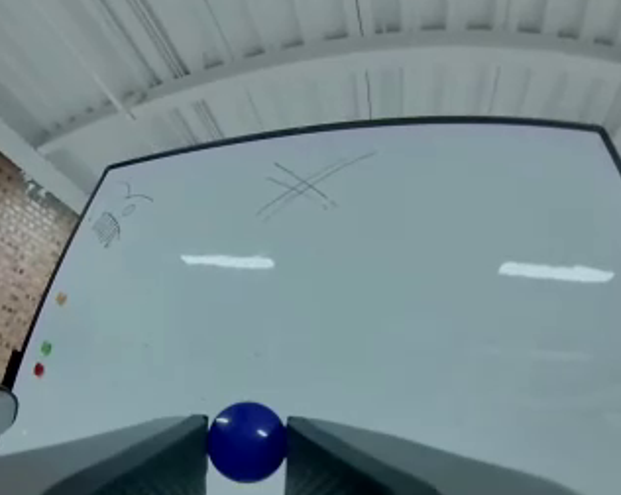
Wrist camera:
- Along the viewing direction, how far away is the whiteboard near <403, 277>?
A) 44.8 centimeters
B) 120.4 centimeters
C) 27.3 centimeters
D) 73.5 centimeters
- A
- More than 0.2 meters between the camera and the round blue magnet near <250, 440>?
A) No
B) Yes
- A
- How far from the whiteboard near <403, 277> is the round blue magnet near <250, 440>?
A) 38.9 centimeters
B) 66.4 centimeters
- A
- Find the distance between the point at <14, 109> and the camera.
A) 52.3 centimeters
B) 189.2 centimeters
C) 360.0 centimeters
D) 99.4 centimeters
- B
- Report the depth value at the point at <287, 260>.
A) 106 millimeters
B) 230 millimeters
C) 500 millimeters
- C
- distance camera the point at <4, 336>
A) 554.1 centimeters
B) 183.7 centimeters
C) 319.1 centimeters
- B
